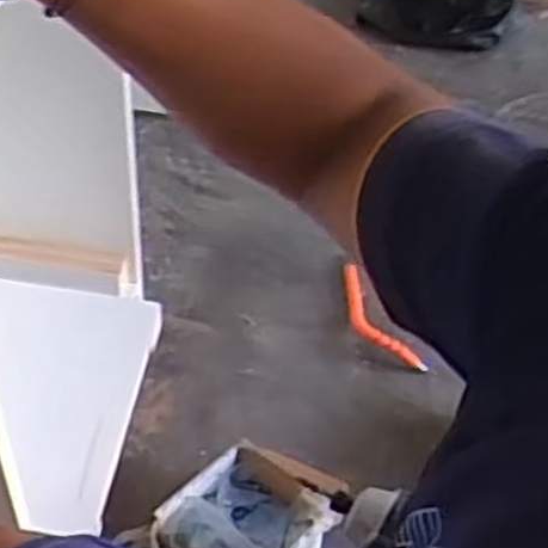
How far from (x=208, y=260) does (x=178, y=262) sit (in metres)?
0.041

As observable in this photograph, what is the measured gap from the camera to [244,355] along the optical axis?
119.0 cm

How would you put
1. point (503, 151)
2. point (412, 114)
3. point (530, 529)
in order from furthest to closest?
point (412, 114) > point (503, 151) > point (530, 529)

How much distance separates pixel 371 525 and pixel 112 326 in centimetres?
40.3

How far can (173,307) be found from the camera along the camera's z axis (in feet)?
4.075

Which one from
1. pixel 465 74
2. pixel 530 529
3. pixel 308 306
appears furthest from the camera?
pixel 465 74

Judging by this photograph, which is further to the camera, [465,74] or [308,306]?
[465,74]

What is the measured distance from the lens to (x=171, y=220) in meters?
1.341

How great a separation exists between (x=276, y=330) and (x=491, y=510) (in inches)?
37.41

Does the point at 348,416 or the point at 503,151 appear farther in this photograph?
the point at 348,416

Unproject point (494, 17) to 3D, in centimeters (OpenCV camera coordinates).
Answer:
(38.7, -45.1, 170.7)

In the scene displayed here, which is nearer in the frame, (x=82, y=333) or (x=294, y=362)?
(x=82, y=333)

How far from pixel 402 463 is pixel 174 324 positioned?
0.337 metres

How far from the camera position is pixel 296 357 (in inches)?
47.17

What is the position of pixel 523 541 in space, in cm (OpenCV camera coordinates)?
(6.9, 7.4, 27.0)

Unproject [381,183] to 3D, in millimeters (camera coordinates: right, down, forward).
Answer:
(47, -40, 424)

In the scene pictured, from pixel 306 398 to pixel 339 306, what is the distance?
16.6 cm

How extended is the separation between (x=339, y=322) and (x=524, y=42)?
0.751 m

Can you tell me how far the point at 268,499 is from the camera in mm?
1002

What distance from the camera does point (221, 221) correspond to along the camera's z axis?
133.7 cm

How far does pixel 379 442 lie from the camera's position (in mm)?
1128

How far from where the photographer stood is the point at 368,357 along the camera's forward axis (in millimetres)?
1216

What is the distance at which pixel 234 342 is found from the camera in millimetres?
1212
